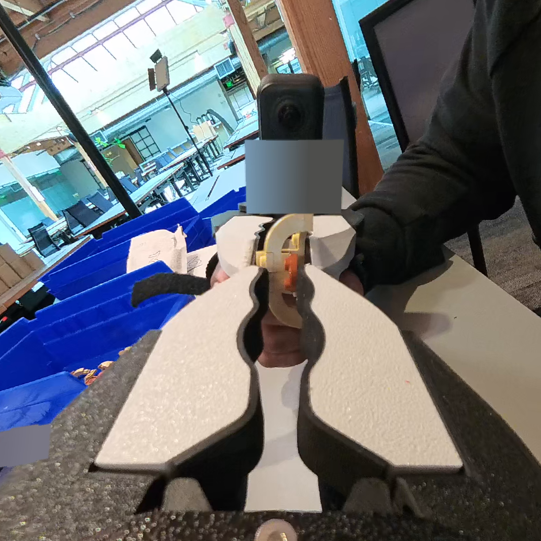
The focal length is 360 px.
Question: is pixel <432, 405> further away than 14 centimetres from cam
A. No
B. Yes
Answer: A. No

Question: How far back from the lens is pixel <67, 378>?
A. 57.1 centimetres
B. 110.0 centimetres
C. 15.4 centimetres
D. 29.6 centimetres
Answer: D. 29.6 centimetres

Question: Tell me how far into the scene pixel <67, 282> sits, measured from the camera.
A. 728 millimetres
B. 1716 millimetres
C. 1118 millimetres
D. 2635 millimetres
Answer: A. 728 millimetres

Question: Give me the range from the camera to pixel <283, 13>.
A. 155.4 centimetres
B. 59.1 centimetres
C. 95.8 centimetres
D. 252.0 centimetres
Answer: A. 155.4 centimetres

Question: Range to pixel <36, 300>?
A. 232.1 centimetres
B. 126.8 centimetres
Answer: A. 232.1 centimetres

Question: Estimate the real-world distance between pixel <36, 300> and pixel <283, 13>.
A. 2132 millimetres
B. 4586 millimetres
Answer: A. 2132 millimetres

